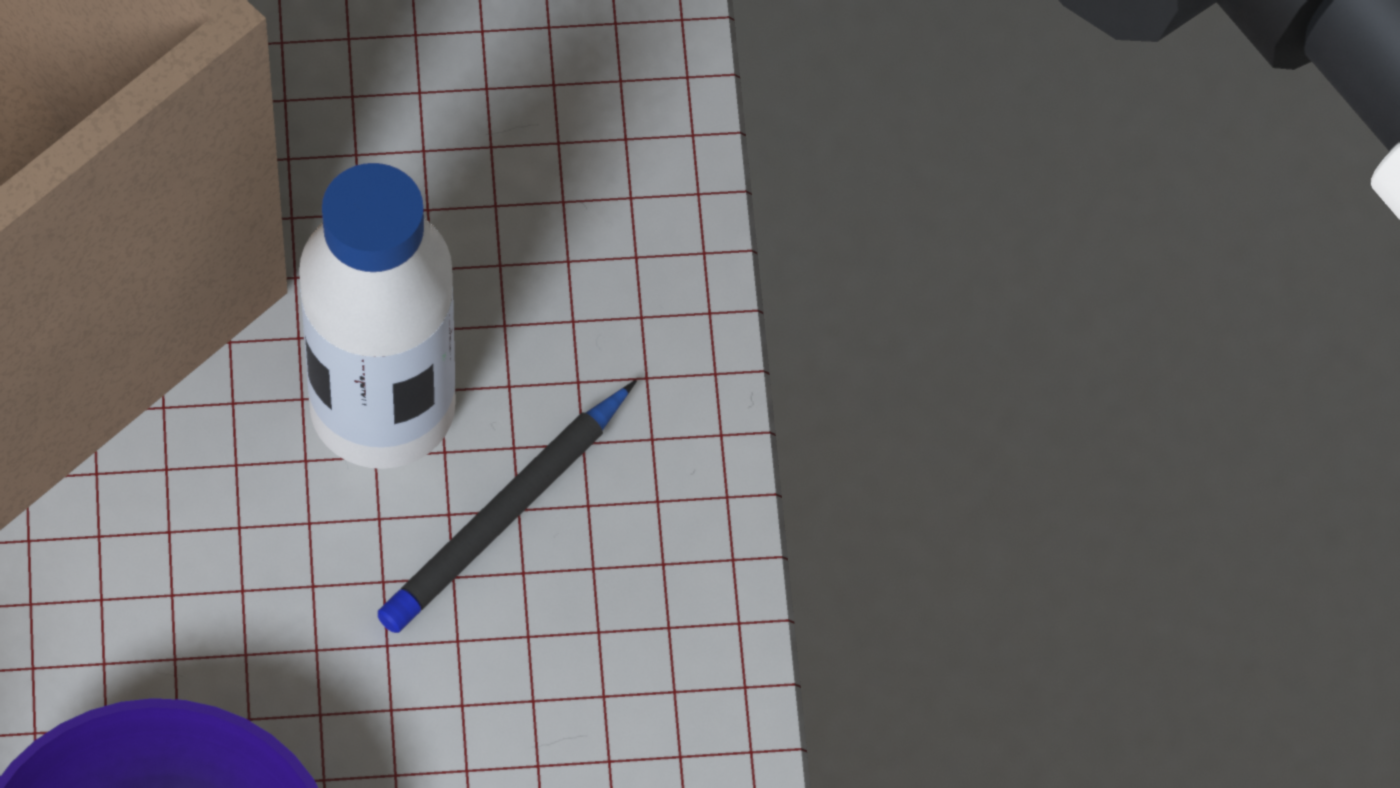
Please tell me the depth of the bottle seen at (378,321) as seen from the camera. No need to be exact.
1.7 meters.

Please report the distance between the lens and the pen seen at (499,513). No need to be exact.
1.8 meters.

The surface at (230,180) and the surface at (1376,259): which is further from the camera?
The surface at (1376,259).

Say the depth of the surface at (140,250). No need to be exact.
1.7 meters.

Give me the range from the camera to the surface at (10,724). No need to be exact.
1.7 meters.

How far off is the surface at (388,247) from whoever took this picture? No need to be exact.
1.7 meters.

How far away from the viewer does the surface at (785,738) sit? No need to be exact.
1.8 meters.

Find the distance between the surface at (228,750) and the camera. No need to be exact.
1.7 meters.

